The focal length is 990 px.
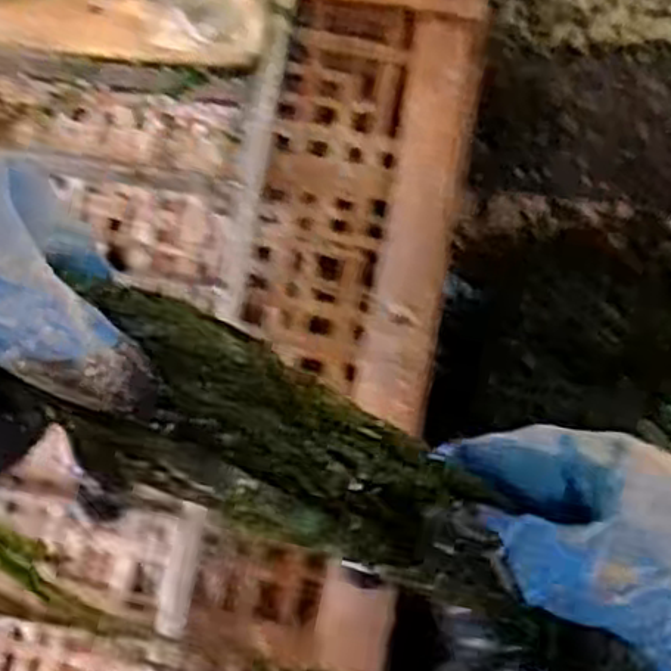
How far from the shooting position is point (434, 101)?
0.608 meters

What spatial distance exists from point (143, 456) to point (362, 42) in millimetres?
427

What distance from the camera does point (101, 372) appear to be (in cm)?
24.7

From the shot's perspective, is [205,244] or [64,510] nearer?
[64,510]

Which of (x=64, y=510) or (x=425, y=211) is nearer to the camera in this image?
(x=64, y=510)

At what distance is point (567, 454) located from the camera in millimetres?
312

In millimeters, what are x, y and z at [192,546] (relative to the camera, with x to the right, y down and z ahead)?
(-74, 108, 497)

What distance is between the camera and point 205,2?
58.0cm

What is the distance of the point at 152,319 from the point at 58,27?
36.3 centimetres

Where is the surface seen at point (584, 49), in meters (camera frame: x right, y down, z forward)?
(0.219, -0.254, 0.929)

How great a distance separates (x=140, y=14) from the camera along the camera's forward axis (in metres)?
0.576

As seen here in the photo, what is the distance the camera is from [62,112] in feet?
1.955

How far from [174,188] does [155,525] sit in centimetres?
19.2

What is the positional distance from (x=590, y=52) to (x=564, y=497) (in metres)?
0.709

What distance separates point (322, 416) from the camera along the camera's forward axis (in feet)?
0.973

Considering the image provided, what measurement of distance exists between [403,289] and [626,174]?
356 millimetres

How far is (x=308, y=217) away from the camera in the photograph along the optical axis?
1.908 feet

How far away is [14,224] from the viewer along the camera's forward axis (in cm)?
23.7

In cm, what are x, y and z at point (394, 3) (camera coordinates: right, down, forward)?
(3.4, -20.3, 62.9)

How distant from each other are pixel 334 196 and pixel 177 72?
0.378ft
